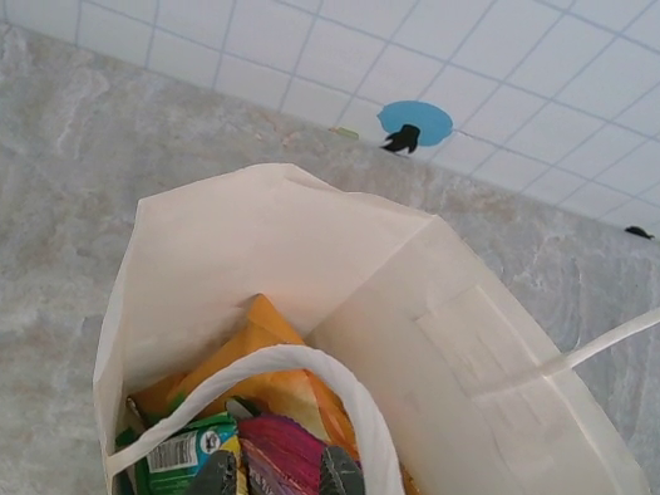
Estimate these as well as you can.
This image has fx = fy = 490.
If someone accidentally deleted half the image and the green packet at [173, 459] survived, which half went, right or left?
Right.
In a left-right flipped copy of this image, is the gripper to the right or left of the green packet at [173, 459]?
Left.
